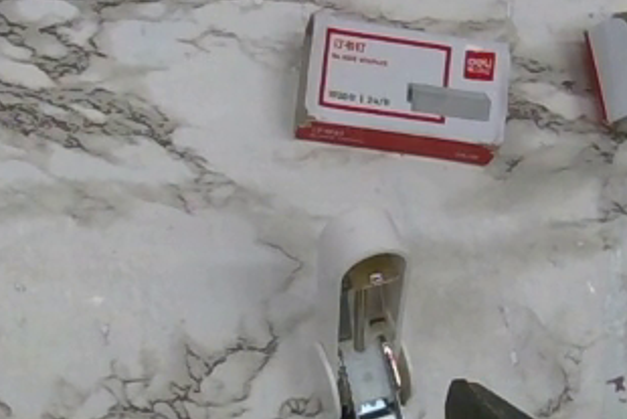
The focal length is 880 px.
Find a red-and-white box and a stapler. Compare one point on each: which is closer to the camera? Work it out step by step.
Red-and-white box: at (405, 88), depth: about 28.9 cm
Stapler: at (363, 258), depth: about 22.5 cm
Compare the depths: 22.5 < 28.9
Answer: stapler
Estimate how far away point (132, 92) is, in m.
0.30
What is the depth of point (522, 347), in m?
0.30
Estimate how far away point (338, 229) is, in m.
0.23
